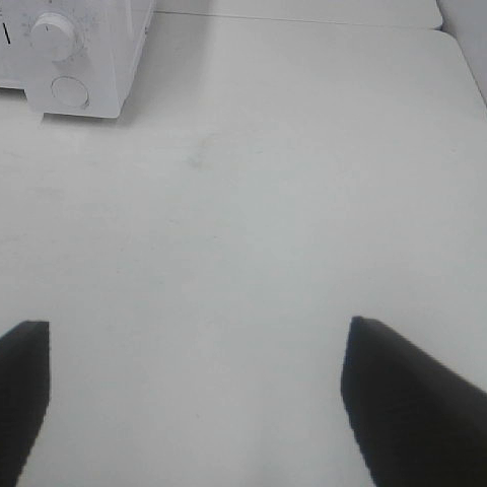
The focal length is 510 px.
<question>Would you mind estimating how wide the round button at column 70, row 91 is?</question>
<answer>About 4 cm.</answer>
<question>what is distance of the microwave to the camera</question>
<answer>About 45 cm.</answer>
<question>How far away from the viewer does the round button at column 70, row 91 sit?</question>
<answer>About 49 cm.</answer>
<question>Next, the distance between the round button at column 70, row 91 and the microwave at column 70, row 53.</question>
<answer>About 5 cm.</answer>
